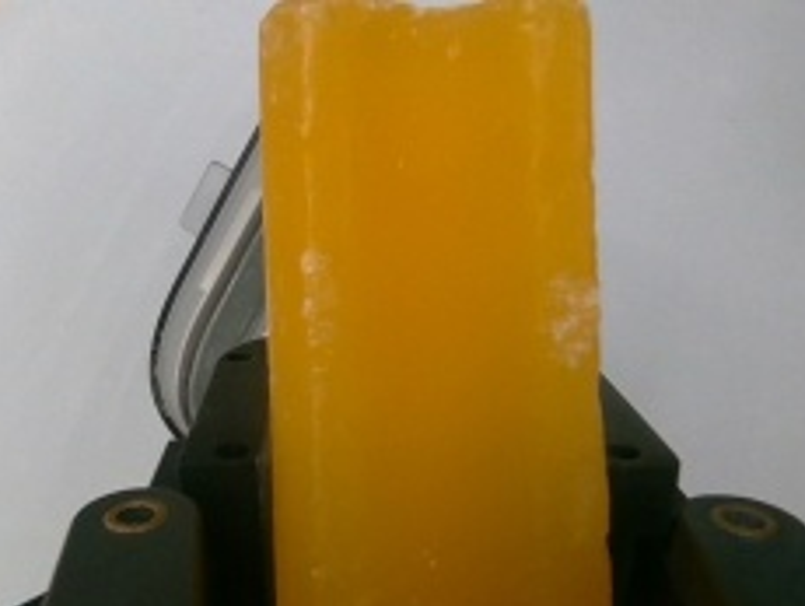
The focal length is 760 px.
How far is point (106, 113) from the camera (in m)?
0.285
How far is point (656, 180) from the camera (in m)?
0.247
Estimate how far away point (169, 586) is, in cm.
6.7
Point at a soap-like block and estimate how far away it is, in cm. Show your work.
Location: (435, 432)
Endpoints: (274, 424), (599, 416)
Size in the image = √((599 − 274)² + (424 − 416)²) = 325 px
Actual size ≈ 3.4 cm
Distance = focal length × actual size ÷ size in the image = 760 × 3.4 ÷ 325 = 8.0 cm
